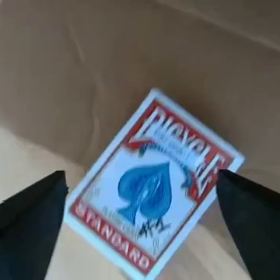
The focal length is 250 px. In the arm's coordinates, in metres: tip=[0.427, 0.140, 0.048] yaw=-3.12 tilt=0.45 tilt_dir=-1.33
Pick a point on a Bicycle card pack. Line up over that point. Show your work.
Bicycle card pack: at (154, 183)
Spot straight below the gripper: (152, 177)
Gap right in the image ≈ 0.001 m
Gap up in the image ≈ -0.003 m
Image right, in the arm's axes = (cos(yaw), sin(yaw)) = (cos(-3.12), sin(-3.12)) = (-1.000, -0.022)
Image up, in the arm's axes = (-sin(yaw), cos(yaw)) = (0.022, -1.000)
Move = gap right × image right + gap up × image up = 0.001 × (-1.000, -0.022) + (-0.003) × (0.022, -1.000) = (-0.001, 0.003) m
Target = tip + move = (0.427, 0.140) + (-0.001, 0.003) = (0.426, 0.143) m
Length of the move = √((-0.001)² + 0.003²) = 0.003 m
Lined up before moving (within 0.02 m)? 0.003 < 0.02, so yes
